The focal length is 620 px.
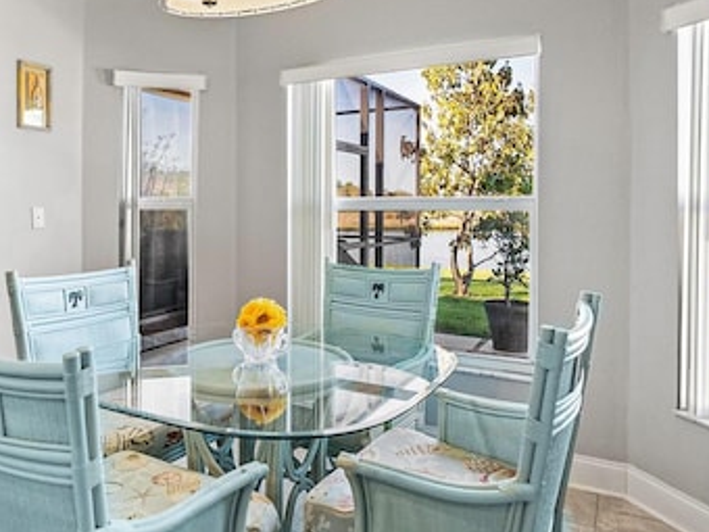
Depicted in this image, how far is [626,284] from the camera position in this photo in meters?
2.87

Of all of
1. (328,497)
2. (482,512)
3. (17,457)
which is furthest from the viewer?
(328,497)

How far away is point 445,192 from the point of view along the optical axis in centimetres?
333

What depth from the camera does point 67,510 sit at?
1144 millimetres

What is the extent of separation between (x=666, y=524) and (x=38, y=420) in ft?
8.32

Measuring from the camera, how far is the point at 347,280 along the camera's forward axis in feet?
9.33

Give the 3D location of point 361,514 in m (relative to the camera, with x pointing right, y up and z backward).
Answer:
(0.01, -0.60, -1.60)

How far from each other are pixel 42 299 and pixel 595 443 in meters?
2.46

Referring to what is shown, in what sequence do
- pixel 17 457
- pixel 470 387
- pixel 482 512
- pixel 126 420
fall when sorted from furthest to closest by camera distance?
pixel 470 387
pixel 126 420
pixel 482 512
pixel 17 457

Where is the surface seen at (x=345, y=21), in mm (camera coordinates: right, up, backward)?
(-59, 1362, -3348)

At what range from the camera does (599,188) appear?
2877 millimetres

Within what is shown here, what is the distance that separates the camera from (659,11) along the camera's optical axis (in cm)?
260

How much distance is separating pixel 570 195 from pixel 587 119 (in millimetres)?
346

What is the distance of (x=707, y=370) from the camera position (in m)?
2.67

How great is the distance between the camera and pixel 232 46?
3.64 meters

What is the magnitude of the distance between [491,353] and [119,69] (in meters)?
2.59

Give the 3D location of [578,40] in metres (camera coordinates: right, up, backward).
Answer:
(1.00, 1.03, -2.83)

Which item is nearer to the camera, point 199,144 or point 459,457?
point 459,457

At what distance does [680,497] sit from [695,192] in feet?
3.96

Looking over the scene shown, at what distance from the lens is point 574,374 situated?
61.8 inches

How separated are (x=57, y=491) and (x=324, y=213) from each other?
2.57m

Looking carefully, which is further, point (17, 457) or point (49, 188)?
point (49, 188)

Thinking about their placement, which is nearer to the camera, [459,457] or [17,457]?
[17,457]
